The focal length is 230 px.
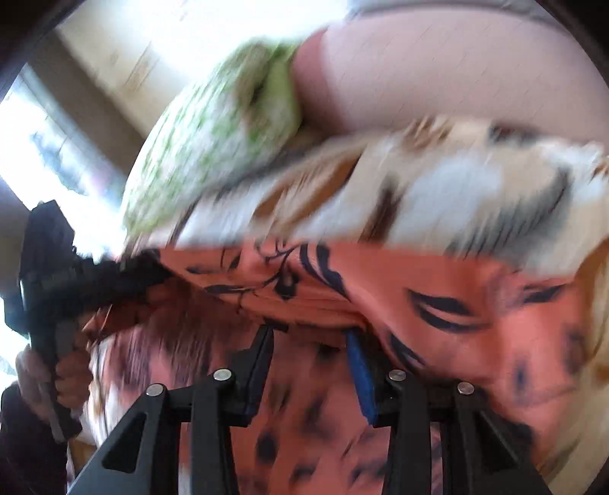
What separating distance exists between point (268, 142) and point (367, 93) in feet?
0.609

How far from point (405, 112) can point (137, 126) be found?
1.156 metres

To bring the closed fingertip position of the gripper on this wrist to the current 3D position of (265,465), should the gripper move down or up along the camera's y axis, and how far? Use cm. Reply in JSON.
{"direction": "down", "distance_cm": 9.4}

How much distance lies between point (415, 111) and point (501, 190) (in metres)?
0.216

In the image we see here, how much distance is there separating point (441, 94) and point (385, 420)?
1.321 feet

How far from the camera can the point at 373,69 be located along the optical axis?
26.5cm

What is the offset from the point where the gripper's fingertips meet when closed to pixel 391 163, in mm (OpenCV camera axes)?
(94, -153, 107)

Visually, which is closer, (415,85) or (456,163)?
(456,163)

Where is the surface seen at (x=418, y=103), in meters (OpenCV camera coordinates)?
(0.173, -0.253, 0.270)

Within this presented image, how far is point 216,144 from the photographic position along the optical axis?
0.329 metres

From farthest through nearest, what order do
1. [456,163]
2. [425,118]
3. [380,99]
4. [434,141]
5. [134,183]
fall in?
[134,183], [380,99], [425,118], [434,141], [456,163]

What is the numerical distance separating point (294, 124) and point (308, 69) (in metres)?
0.114

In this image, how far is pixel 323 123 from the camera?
371 mm

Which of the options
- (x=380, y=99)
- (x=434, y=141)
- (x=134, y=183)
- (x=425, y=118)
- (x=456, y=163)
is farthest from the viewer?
(x=134, y=183)

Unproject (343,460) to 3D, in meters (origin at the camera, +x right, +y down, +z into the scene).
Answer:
(0.020, 0.110, 0.098)

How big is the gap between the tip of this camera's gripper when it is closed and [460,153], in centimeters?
24.4

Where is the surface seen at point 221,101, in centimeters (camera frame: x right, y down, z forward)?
(-14.1, -26.9, 29.6)

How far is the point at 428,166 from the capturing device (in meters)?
0.210

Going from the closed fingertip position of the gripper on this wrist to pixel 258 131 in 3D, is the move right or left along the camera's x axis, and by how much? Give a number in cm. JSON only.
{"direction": "left", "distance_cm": 7.9}

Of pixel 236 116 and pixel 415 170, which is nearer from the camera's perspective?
pixel 415 170

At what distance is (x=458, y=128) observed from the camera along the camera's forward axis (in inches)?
8.70

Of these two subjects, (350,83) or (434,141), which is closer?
(434,141)

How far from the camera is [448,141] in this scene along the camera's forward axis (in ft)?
0.709

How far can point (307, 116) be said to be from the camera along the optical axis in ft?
1.230

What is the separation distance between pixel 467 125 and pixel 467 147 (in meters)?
0.062

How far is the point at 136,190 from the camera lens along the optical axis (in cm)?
41.4

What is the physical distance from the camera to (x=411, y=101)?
0.274 m
